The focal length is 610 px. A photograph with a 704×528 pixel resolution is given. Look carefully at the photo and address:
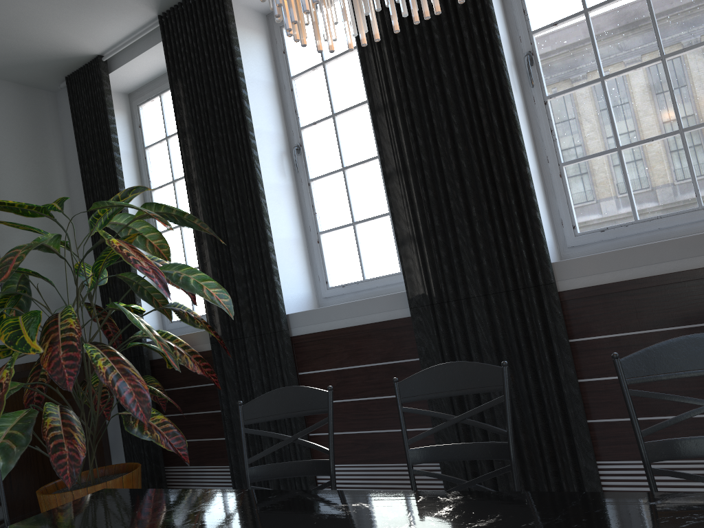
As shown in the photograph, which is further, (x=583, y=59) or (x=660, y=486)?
(x=583, y=59)

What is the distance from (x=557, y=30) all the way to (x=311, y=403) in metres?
2.20

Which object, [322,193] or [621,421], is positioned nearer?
[621,421]

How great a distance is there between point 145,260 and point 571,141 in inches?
84.9

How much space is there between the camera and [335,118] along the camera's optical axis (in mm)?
3775

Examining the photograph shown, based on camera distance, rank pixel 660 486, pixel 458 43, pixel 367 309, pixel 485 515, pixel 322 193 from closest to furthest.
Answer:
pixel 485 515 → pixel 660 486 → pixel 458 43 → pixel 367 309 → pixel 322 193

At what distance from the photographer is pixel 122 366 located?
9.71ft

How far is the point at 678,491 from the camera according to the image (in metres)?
2.42

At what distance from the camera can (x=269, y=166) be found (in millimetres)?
3767

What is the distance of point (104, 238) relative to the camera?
288cm

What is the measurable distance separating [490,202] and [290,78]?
1782mm

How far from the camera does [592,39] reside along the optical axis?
2905 millimetres

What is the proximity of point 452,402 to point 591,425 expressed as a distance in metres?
0.63

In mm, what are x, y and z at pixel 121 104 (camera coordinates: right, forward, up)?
(-1838, 4854, 1079)

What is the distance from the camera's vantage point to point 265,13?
405 centimetres

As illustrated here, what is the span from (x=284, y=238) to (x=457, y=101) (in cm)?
141

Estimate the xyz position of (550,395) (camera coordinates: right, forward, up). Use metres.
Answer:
(0.86, 2.65, -0.68)

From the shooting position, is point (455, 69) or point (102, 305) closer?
point (455, 69)

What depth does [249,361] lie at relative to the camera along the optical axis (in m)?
3.58

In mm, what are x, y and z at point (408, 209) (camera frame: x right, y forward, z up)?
(279, 3029, 150)

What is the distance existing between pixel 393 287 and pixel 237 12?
6.50 feet

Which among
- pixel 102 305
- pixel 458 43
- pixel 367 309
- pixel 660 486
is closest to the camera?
pixel 660 486

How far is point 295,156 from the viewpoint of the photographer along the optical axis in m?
3.86
